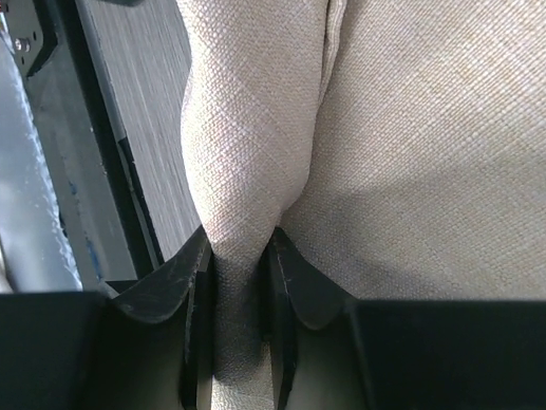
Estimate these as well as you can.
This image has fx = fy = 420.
Relative to the camera, is the spot at pixel (177, 209) nearer than the spot at pixel (61, 286)? yes
Depth reading at the spot at pixel (545, 19)? around 0.080 m
In the actual world, the spot at pixel (516, 28) is how far from the spot at pixel (458, 325)? around 0.076 m
In this photo, does the spot at pixel (458, 325) lie less than 0.083 m from the point the shot was taken from? yes
Tell me how far it is between the spot at pixel (545, 19) and the spot at pixel (245, 204). around 0.077 m
From the camera's point of view, which is nearer: the spot at pixel (516, 28) or the spot at pixel (245, 204)? the spot at pixel (516, 28)
